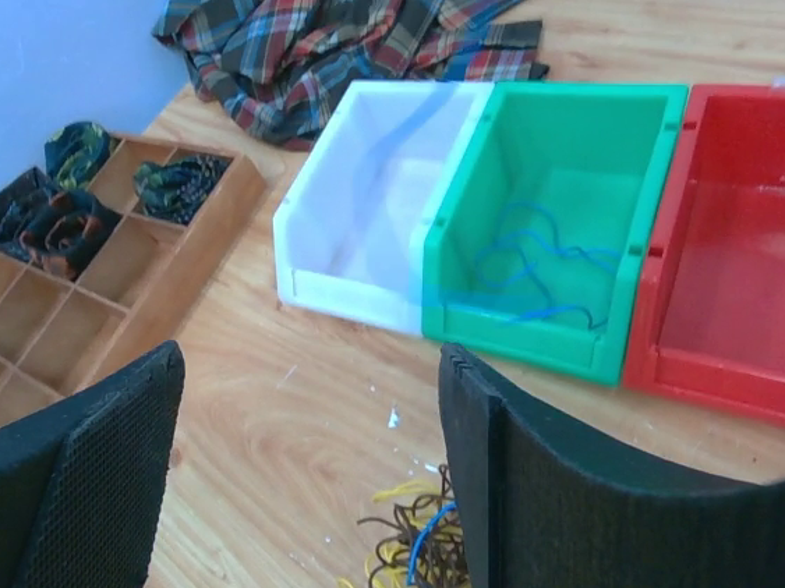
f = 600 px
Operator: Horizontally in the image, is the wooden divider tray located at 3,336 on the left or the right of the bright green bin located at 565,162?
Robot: left
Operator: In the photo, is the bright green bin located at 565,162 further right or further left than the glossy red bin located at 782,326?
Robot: left
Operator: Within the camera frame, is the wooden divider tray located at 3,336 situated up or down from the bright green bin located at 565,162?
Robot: down
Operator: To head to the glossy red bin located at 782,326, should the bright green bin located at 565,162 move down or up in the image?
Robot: down
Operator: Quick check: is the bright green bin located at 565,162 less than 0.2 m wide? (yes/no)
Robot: yes
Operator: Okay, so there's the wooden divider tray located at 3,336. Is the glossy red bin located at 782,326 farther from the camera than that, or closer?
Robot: closer
